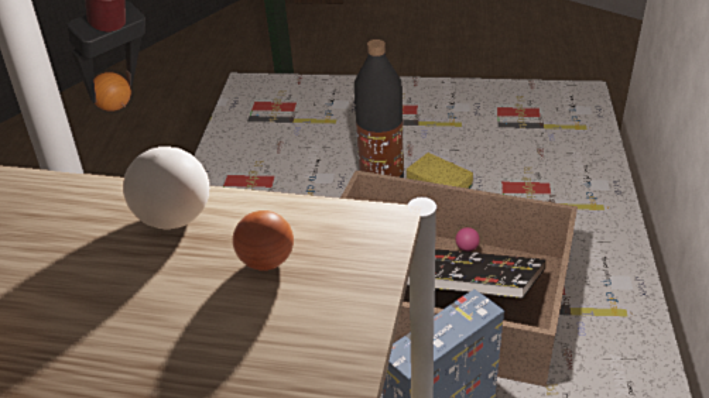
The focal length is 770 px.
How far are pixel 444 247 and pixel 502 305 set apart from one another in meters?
0.173

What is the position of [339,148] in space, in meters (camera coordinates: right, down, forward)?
(-0.030, -0.106, 1.663)

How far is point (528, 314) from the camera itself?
4.132 feet

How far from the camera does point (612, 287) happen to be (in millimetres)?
1298

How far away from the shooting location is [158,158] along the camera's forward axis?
21.06 inches

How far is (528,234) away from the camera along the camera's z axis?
134.9 centimetres

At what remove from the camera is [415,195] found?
54.28 inches

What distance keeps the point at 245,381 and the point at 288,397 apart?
2.9cm

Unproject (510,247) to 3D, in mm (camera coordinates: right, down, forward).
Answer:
(284, 88, 1382)

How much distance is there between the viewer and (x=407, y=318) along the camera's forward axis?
1147 mm

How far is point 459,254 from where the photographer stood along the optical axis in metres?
1.322

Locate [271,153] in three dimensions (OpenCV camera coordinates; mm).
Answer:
(-172, -96, 1663)

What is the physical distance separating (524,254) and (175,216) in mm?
941

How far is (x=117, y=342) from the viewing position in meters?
0.485

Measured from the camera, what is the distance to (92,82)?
1305 mm
